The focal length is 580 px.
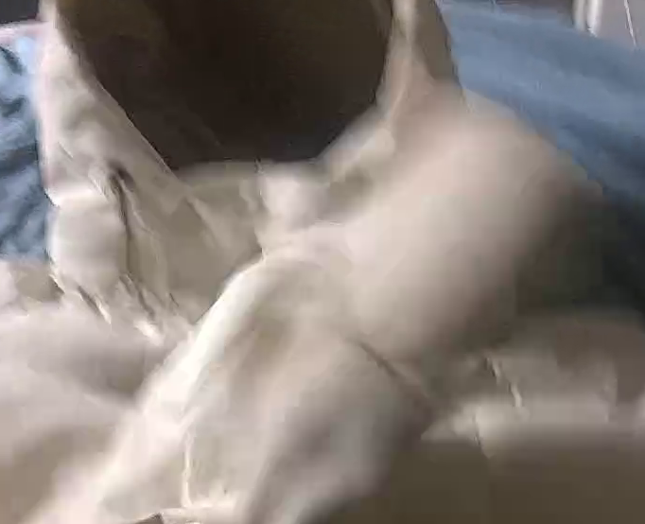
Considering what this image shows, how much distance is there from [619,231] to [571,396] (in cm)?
17.3

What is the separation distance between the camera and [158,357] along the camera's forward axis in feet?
0.887

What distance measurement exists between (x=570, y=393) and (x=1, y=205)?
0.426m

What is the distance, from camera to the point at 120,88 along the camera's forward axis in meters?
0.324

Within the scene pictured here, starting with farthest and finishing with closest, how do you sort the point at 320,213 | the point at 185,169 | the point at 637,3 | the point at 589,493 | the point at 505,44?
the point at 637,3, the point at 505,44, the point at 185,169, the point at 320,213, the point at 589,493

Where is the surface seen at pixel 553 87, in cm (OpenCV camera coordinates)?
(20.8, -16.6, 48.4)

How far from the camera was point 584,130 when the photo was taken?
43.9 cm

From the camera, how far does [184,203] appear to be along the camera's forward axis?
280 millimetres

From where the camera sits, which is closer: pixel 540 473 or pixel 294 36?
pixel 540 473

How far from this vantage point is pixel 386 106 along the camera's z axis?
238 millimetres

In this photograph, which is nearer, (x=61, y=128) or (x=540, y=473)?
(x=540, y=473)

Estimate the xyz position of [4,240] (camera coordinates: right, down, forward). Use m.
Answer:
(-0.235, -0.026, 0.392)

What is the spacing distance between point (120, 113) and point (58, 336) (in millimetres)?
122

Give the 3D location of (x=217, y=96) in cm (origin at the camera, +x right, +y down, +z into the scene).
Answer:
(-6.2, -10.5, 35.2)

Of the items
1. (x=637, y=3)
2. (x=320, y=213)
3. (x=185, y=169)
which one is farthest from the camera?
(x=637, y=3)

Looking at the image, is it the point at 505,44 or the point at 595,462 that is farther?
the point at 505,44

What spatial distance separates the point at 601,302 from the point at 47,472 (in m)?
0.305

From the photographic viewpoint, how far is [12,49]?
0.706 m

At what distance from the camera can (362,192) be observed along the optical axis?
0.239 m

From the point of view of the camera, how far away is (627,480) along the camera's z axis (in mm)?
195

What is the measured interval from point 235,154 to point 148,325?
0.375ft

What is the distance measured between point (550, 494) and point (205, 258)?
0.188 metres

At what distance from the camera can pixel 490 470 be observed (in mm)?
200
